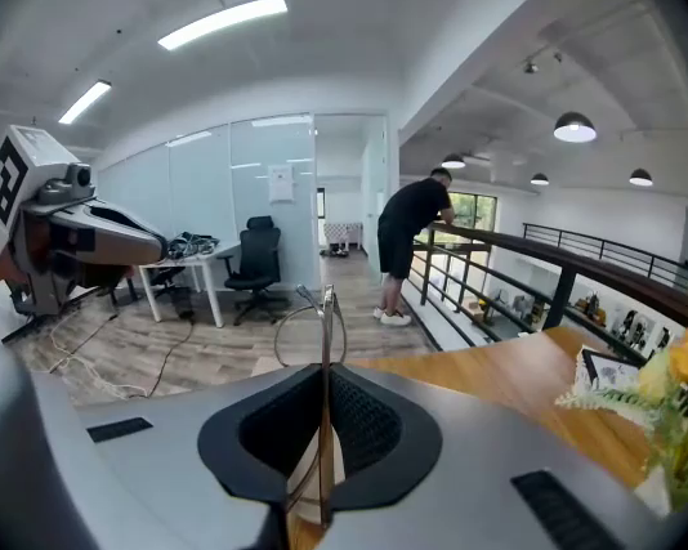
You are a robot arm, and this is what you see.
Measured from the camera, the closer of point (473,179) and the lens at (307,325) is the lens at (307,325).
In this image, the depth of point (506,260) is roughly 5.5 meters.
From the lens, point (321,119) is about 2.1 meters away.
